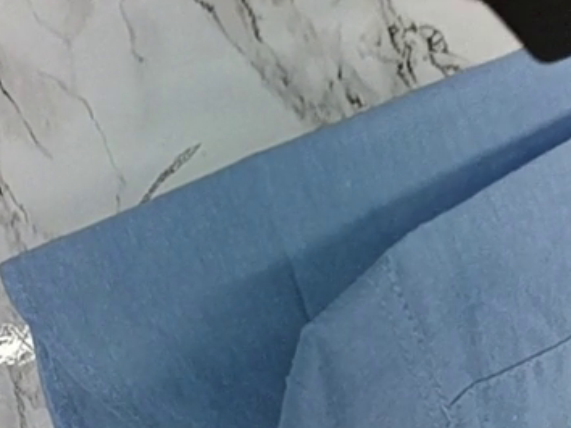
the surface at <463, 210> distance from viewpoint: 0.141 meters
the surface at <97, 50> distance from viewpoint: 0.154 meters
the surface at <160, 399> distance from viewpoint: 0.152 meters
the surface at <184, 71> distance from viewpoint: 0.152 meters
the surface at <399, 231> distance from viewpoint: 0.145 meters
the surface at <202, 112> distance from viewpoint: 0.152 meters
